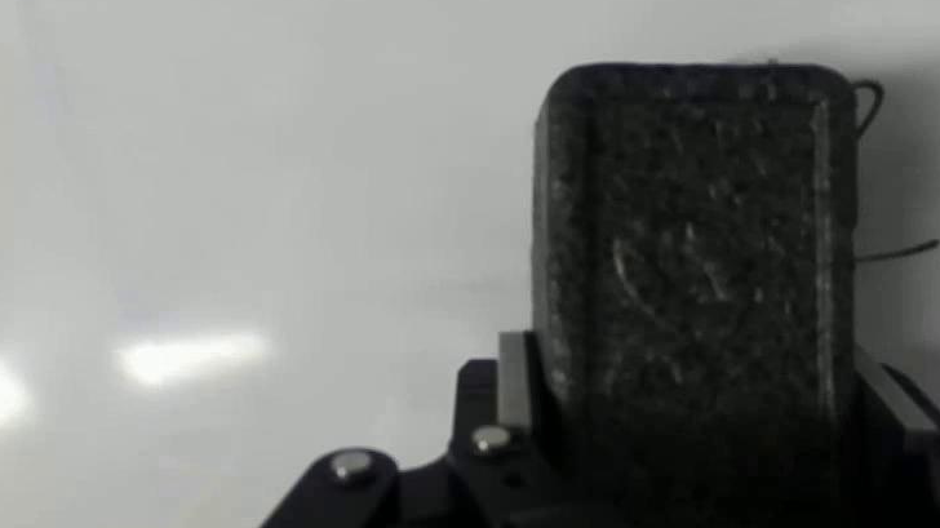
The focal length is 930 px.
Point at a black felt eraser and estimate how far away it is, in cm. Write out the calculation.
Pixel: (696, 155)
Edge pixels: (535, 326), (851, 325)
Apparent size = sqrt((851 - 535)**2 + (326 - 325)**2) = 316 px
Real size ~ 4.8 cm
Distance from the camera = focal length * real size / apparent size = 930 * 4.8 / 316 = 14.1 cm
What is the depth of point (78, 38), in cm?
17.9
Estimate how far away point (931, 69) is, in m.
0.182
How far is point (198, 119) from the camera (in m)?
0.179
